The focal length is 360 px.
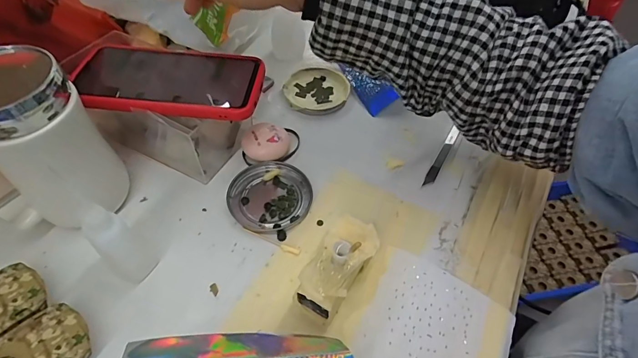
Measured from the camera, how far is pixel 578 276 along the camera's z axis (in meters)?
1.109

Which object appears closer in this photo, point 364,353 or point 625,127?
point 625,127

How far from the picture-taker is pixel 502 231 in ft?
1.104

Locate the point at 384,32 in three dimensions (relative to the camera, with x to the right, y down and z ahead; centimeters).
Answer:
(5.0, -11.3, 28.0)

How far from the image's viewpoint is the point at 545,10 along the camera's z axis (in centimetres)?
51.2

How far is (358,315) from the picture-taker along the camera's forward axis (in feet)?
0.948

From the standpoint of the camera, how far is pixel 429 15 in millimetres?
292

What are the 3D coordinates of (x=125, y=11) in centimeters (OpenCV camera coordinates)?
(-21.3, -18.5, 40.0)

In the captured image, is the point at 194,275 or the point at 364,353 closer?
the point at 364,353

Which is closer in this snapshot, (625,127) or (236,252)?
(625,127)

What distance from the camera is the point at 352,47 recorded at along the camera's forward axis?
299 millimetres

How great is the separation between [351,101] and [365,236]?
0.200 metres

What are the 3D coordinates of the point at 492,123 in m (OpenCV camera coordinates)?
(0.152, -0.049, 0.319)

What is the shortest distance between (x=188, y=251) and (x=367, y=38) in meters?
0.234

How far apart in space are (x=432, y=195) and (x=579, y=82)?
0.502ft

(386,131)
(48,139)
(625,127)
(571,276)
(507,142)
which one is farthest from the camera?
(571,276)

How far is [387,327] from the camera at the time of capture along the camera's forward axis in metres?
0.285

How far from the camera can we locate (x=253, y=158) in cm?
37.3

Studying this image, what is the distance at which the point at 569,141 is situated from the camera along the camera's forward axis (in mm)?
279

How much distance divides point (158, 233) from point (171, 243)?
0.061 feet

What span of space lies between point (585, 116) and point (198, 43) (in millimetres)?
386

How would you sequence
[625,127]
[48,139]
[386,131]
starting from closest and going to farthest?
[625,127] → [48,139] → [386,131]

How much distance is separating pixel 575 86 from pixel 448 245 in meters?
0.159
